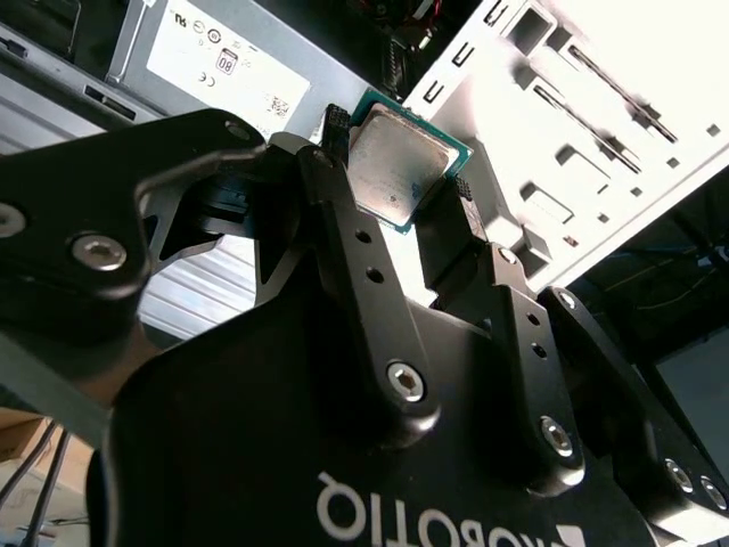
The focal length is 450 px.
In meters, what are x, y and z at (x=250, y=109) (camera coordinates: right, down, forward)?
(-0.063, -0.091, 0.252)

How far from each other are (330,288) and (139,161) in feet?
0.139

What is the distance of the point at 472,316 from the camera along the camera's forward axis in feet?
0.380

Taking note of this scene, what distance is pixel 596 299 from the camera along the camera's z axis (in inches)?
64.14

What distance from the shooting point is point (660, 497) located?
87 millimetres

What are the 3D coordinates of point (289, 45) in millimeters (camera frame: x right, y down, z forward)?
(-37, -116, 230)

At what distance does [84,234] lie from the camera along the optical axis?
0.215 feet

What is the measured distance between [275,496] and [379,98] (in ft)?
0.364

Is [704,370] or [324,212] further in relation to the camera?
[704,370]

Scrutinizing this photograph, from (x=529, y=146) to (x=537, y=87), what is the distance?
0.062 meters

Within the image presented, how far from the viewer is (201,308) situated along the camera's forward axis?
586 mm

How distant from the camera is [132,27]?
22.7 centimetres

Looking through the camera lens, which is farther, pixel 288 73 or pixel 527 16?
pixel 527 16

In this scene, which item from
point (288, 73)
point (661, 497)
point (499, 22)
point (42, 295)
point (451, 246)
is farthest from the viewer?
point (288, 73)

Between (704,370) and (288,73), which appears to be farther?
(704,370)

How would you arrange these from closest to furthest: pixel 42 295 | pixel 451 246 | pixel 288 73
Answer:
1. pixel 42 295
2. pixel 451 246
3. pixel 288 73

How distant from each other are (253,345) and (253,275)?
1.595 ft

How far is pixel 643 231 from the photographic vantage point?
1427mm

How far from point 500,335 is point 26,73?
0.889ft

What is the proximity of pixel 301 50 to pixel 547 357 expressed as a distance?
204 mm

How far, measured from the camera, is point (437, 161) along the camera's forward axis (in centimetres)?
14.3

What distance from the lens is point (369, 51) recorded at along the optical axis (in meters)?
0.287

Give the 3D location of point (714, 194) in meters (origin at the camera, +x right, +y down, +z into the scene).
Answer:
(1.068, -0.235, 1.350)
